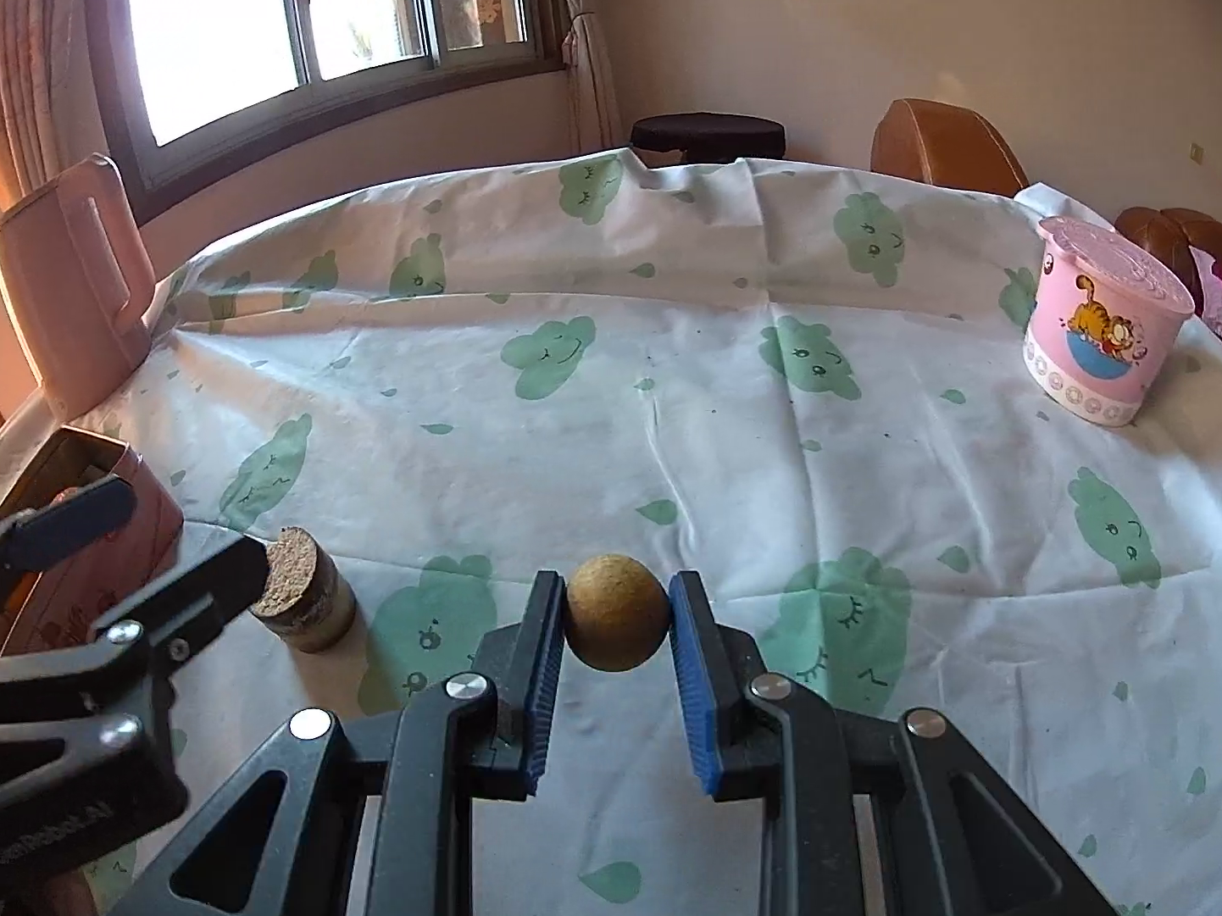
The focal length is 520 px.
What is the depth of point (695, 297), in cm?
27.7
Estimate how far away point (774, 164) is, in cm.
29.1
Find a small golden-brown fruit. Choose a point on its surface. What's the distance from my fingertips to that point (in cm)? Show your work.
Where the fingertips would meet: pixel (616, 596), depth ≈ 12.9 cm
Small golden-brown fruit: pixel (617, 619), depth ≈ 10.5 cm
Forward = object depth − fingertip depth = 10.5 − 12.9 = -2.4 cm
Right of the fingertips ≈ 0.0 cm
Down from the fingertips ≈ -0.2 cm
Distance = √(forward² + right² + down²) = √((-2.4)² + 0.0² + (-0.2)²) = 2.4 cm
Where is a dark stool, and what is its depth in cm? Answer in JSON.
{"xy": [707, 138], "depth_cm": 159.4}
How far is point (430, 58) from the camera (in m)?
1.298
